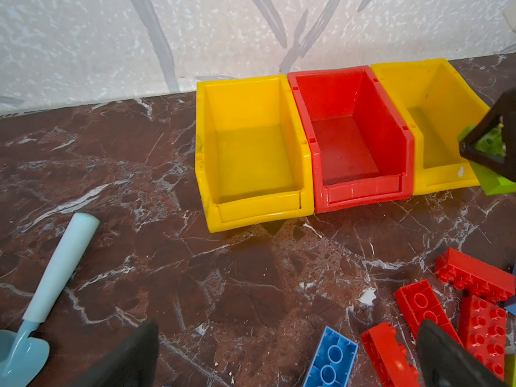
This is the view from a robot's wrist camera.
Is my end effector aligned on the red bin near column 351, row 136 inside 4.4 centimetres? Yes or no? -> no
Would moving the gripper 20 centimetres in its pointing direction leave it still before the yellow bin near column 255, row 153? Yes or no? -> yes
Tool tip moves 17 centimetres along its heading. Still short of the red bin near column 351, row 136 afterwards? Yes or no? -> yes
In the left-right direction, how far is the blue lego near column 328, row 372 from the fingers (cm)? Leave out the unit. Use signs: + is right. -> 3.6
How far ahead of the fingertips, in the direction they point, is the blue lego near column 328, row 372 (cm)? Leave out the unit. -> 7.3
